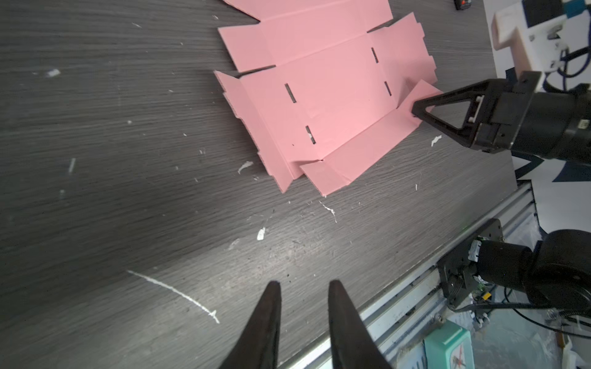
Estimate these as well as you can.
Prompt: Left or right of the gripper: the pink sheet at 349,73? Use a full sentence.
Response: For alignment with the pink sheet at 349,73, the direction of travel is right.

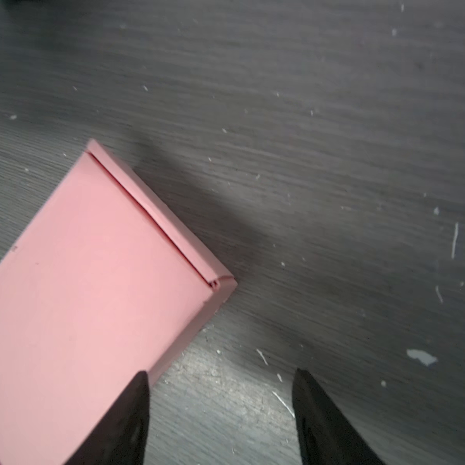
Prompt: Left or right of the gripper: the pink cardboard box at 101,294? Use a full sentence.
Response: For alignment with the pink cardboard box at 101,294, the direction of travel is left.

